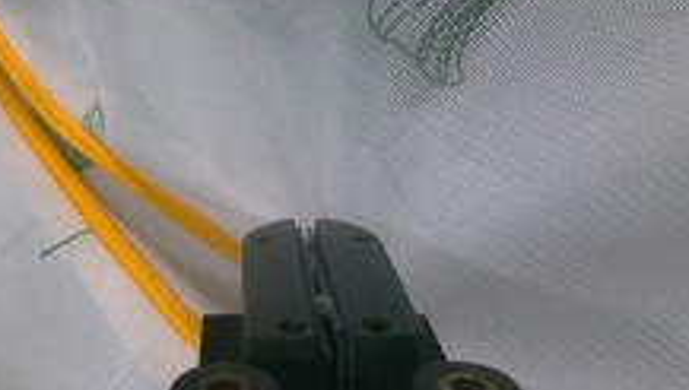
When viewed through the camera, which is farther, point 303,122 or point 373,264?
point 303,122

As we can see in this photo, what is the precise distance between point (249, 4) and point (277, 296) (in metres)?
0.12

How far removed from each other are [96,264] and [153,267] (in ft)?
0.06

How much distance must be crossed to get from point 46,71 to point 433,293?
0.479ft

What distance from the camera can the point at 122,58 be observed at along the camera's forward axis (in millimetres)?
203

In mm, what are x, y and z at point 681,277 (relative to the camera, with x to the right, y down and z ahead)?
(54, 14, 120)

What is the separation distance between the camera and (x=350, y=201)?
17.0cm

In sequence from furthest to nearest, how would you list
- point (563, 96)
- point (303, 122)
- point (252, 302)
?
1. point (303, 122)
2. point (563, 96)
3. point (252, 302)

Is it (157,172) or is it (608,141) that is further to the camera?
(157,172)

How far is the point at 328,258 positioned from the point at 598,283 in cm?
5.5

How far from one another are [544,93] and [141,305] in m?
0.11

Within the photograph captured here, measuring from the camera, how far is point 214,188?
0.608 feet

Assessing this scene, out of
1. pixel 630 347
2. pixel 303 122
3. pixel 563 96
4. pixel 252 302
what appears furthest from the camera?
pixel 303 122

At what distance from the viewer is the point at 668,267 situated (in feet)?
0.40

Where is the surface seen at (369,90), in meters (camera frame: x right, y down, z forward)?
(0.005, -0.025, 0.172)

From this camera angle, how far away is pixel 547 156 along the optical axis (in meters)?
0.14

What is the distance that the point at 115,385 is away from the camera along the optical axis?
16.2 cm

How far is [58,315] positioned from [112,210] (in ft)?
0.11

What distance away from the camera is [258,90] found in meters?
0.18

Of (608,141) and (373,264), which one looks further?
(608,141)

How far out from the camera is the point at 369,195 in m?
0.17

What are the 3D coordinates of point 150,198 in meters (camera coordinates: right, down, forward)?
(-0.055, 0.001, 0.190)

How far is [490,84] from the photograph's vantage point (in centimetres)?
15.7
